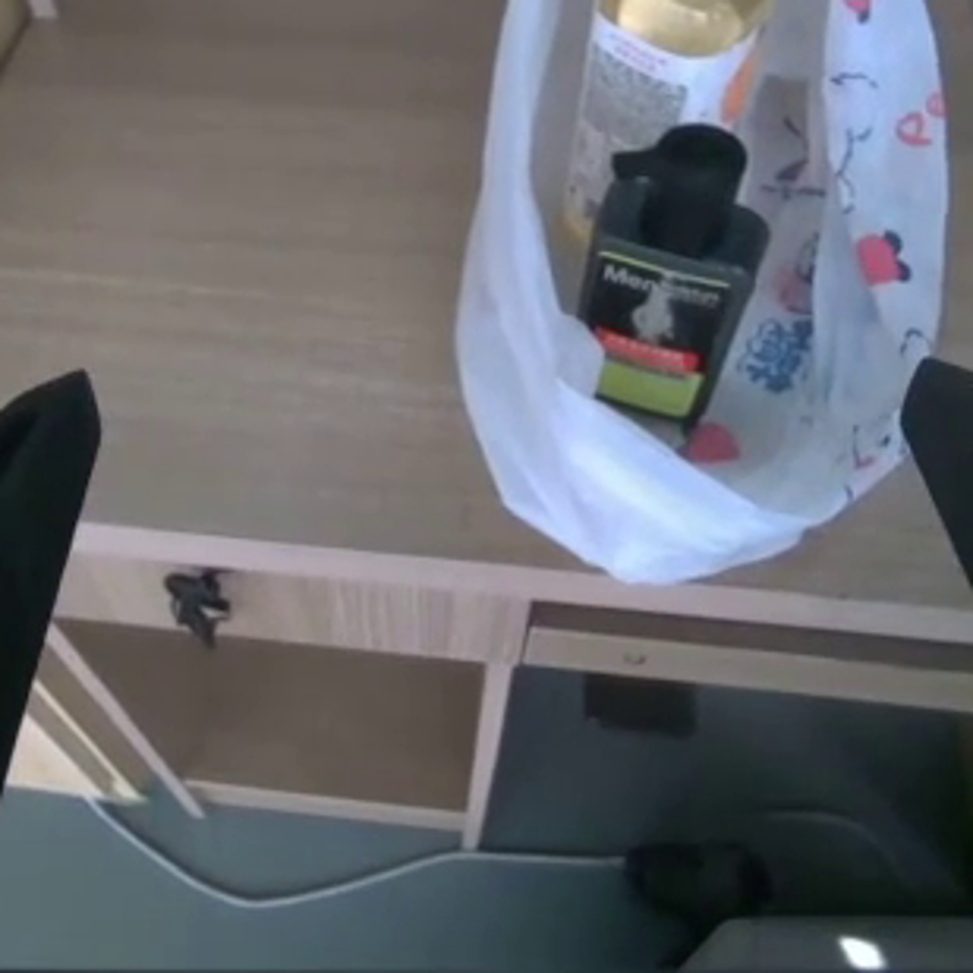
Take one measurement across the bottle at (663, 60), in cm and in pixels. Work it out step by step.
Physical span ≈ 6.7 cm
Edge pixels: (591, 47), (752, 76)
Span in the image = sqrt((752 - 591)^2 + (76 - 47)^2) = 164 px
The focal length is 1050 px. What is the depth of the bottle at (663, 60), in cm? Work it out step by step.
Depth = focal length * physical span / span in the image = 1050 * 6.7 / 164 = 42.9 cm
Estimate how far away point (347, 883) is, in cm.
104.5
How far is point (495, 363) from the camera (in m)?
0.40
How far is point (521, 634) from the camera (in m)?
0.53
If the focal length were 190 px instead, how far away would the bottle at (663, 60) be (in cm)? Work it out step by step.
Depth = focal length * physical span / span in the image = 190 * 6.7 / 164 = 7.8 cm
